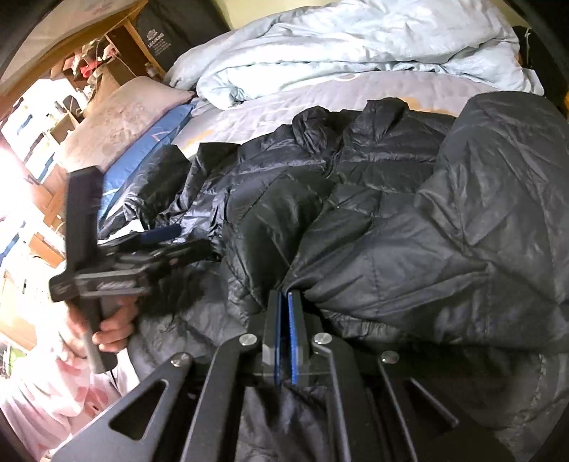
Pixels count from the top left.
The z-distance from the camera to pixel (228,74) is 52.5 cm.
The camera is separated from pixel (132,188) by 30.7 cm.
From the lens, pixel (336,81) is about 42.6 cm away.
